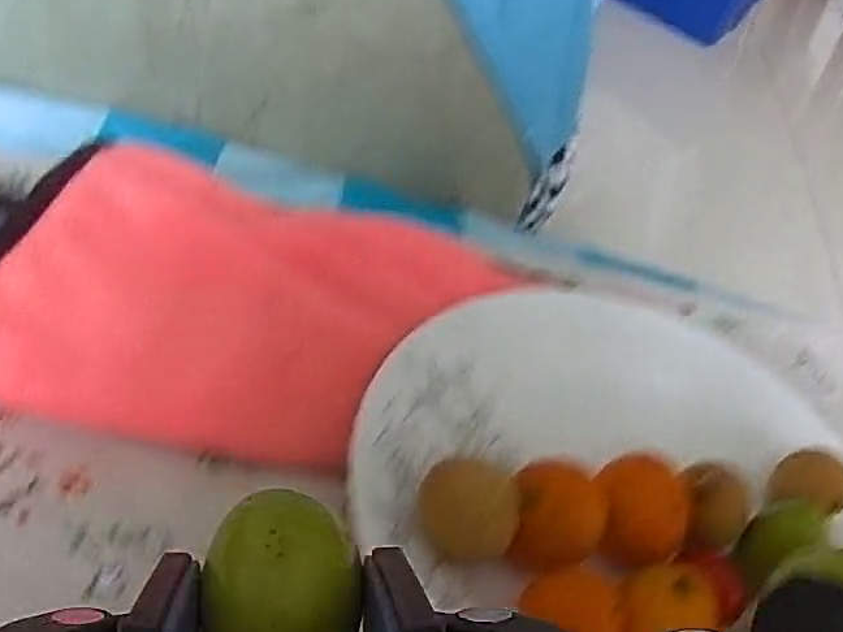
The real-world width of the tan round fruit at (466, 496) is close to 0.03 metres.
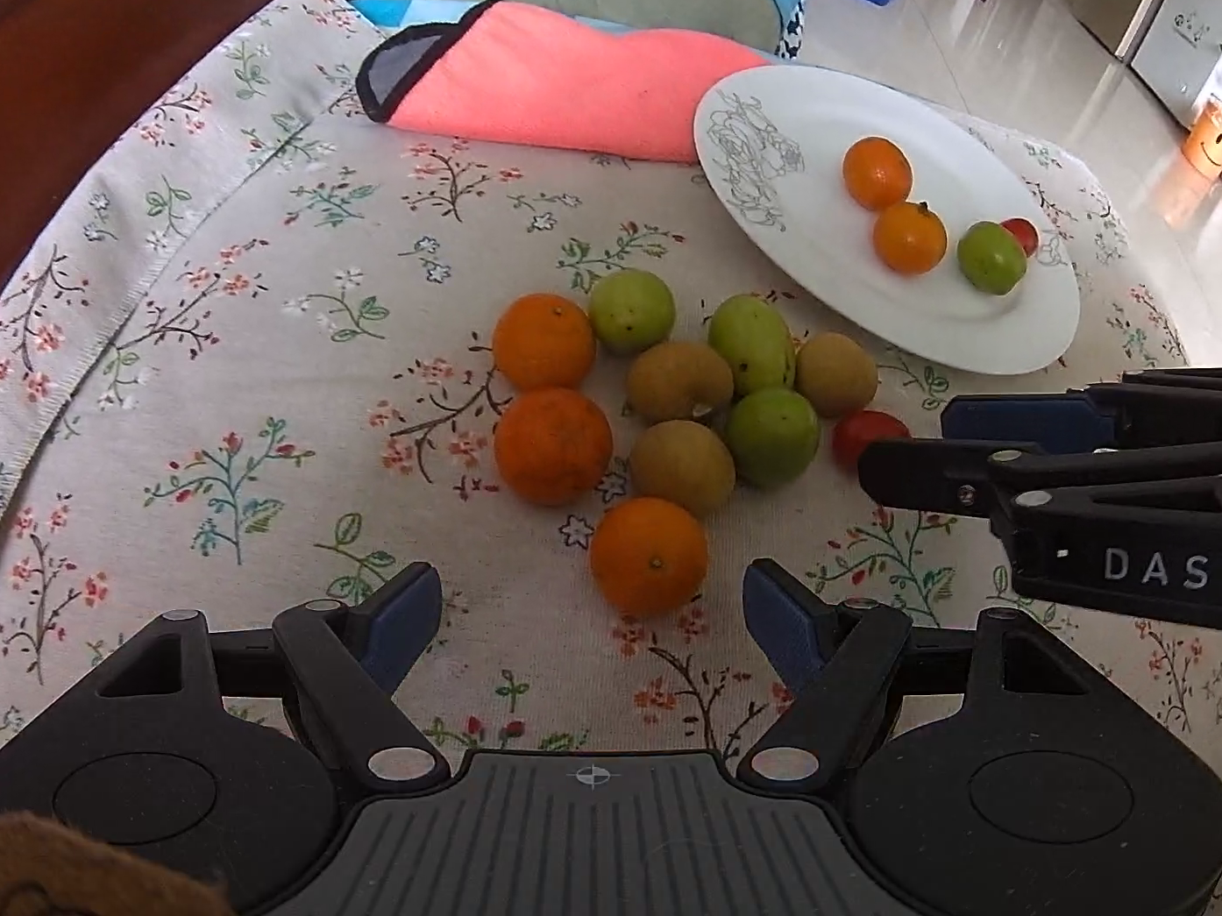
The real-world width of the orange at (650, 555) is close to 0.03 metres.
